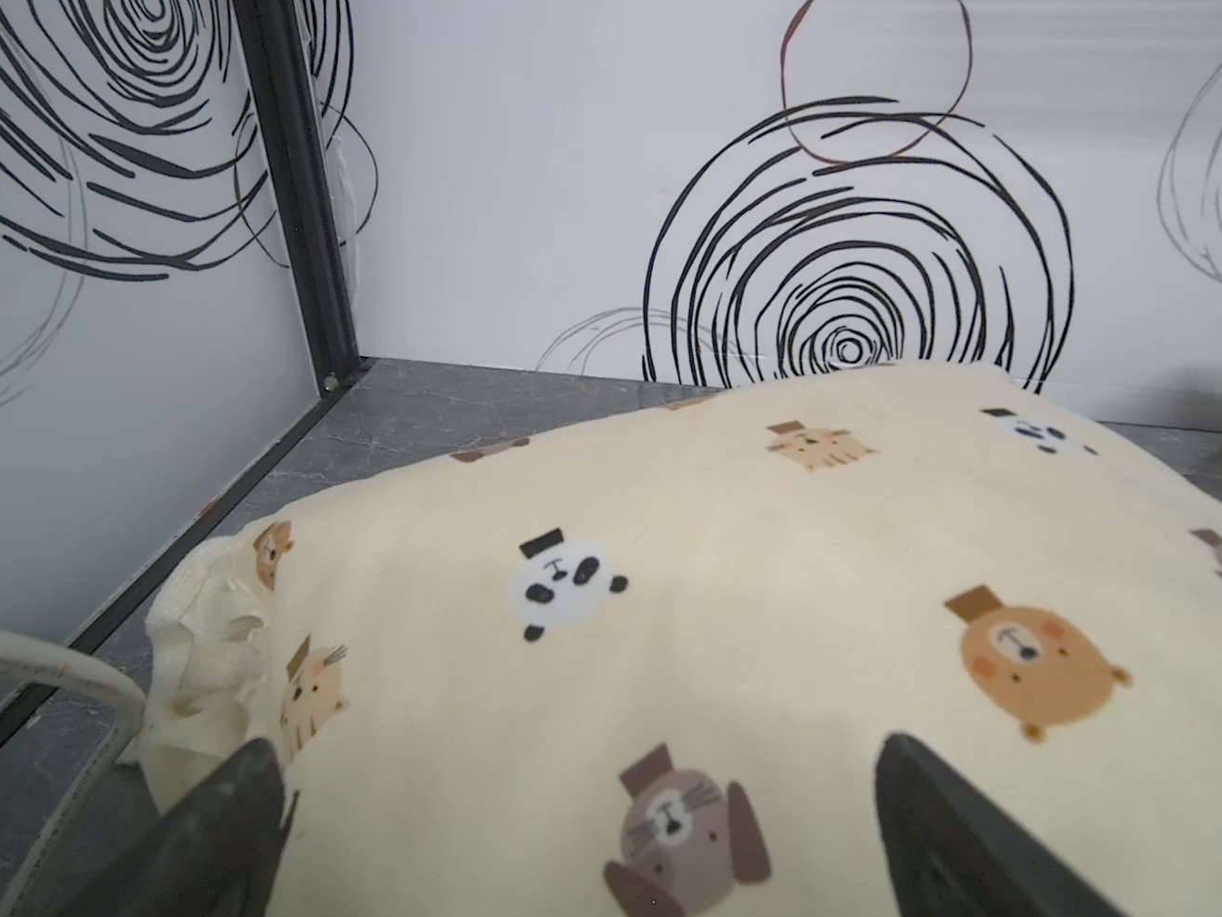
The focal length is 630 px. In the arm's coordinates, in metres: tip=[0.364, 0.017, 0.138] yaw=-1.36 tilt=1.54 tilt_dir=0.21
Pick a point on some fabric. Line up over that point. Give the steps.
Fabric: pixel (580, 658)
Going straight down, the gripper lands at: (576, 873)
Offset right in the image ≈ 0.001 m
Offset up in the image ≈ 0.038 m
Image right, in the arm's axes = (cos(yaw), sin(yaw)) = (cos(-1.36), sin(-1.36)) = (0.209, -0.978)
Image up, in the arm's axes = (-sin(yaw), cos(yaw)) = (0.978, 0.209)
Move = offset right × image right + offset up × image up = 0.001 × (0.209, -0.978) + 0.038 × (0.978, 0.209) = (0.037, 0.007) m
Goal = tip + move = (0.364, 0.017) + (0.037, 0.007) = (0.401, 0.024) m
Length of the move = √(0.037² + 0.007²) = 0.038 m
Lined up before moving (within 0.02 m)? 0.038 ≥ 0.02, so no
